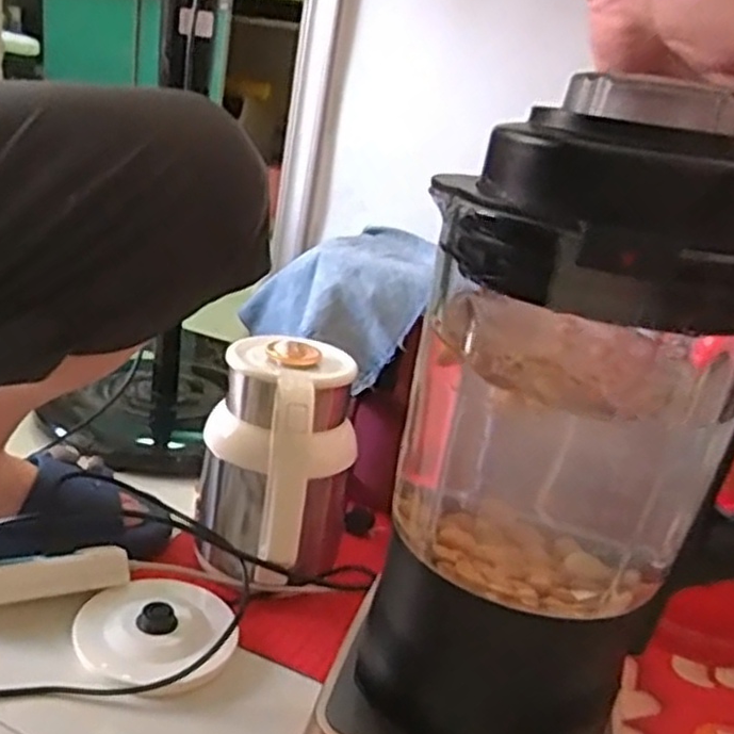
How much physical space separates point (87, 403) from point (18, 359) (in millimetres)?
665

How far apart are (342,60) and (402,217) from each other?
0.23 m

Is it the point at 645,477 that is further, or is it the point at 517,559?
the point at 517,559

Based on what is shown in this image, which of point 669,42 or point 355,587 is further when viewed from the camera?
point 355,587

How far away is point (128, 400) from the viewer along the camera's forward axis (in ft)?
3.65

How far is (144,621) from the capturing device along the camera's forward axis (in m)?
0.67

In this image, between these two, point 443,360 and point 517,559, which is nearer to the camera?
point 443,360

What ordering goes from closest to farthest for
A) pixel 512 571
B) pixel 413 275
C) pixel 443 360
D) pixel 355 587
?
pixel 443 360, pixel 512 571, pixel 355 587, pixel 413 275

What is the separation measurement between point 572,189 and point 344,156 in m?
0.94

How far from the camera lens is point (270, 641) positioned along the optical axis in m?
0.71

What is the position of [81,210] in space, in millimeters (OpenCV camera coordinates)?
(-195, -105, 537)

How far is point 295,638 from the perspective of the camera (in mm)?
715

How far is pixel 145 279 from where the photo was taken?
58.7 centimetres

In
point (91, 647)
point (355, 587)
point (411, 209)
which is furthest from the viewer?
point (411, 209)

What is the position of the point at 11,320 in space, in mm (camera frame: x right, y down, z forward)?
(-254, -33, 550)

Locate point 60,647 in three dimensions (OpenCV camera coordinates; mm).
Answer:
(-268, 244, 648)

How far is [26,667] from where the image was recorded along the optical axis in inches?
24.43

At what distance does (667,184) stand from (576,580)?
0.681 feet

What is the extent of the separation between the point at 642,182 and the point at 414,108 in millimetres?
897

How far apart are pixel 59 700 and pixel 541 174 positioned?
21.35 inches

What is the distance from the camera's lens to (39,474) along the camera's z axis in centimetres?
77.3

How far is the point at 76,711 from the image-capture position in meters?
0.60

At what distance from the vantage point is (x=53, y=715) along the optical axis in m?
0.59
